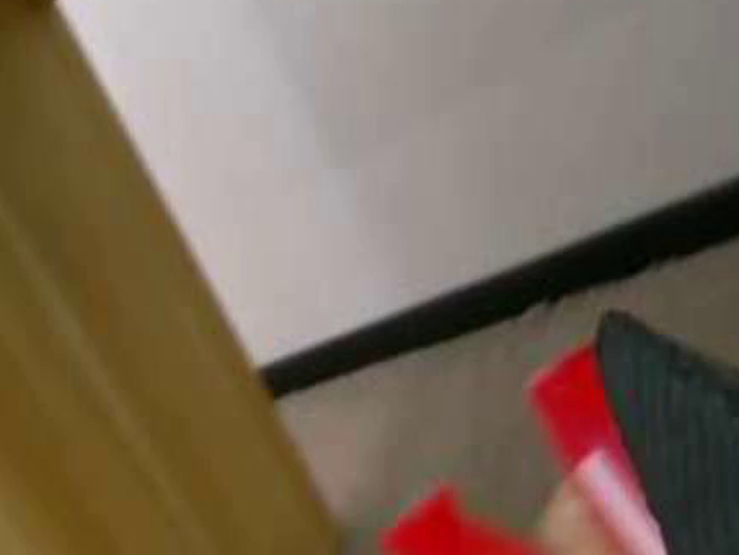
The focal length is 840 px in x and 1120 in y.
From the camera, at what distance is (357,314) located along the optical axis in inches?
48.52

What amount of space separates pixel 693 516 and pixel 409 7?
36.71 inches

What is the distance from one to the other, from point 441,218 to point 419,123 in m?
0.104

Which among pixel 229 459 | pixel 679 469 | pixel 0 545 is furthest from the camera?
pixel 229 459

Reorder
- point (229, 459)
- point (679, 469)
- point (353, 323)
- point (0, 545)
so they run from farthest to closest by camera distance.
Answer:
1. point (353, 323)
2. point (229, 459)
3. point (0, 545)
4. point (679, 469)

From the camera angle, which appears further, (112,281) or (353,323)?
(353,323)

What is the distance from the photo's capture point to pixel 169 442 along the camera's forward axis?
0.870m

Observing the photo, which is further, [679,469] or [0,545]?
[0,545]

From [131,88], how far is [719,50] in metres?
0.725

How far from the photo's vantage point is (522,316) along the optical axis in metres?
1.106

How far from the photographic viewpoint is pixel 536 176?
41.70 inches

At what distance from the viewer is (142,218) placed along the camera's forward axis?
89.7 cm

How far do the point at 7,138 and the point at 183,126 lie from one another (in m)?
0.428

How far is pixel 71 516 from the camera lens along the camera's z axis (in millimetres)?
747

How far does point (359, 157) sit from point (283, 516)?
1.190 ft

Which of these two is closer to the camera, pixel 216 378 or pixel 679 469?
pixel 679 469

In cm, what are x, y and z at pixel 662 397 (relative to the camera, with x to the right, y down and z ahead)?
(3.7, 1.2, 11.8)

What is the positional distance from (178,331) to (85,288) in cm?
12.9

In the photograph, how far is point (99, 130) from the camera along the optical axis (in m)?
0.868

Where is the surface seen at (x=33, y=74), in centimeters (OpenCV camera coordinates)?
(-33.8, -15.6, 80.8)

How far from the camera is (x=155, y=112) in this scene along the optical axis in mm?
1186

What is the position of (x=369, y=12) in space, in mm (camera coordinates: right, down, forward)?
(-5, -235, 1029)

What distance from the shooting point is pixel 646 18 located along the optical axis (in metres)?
0.943
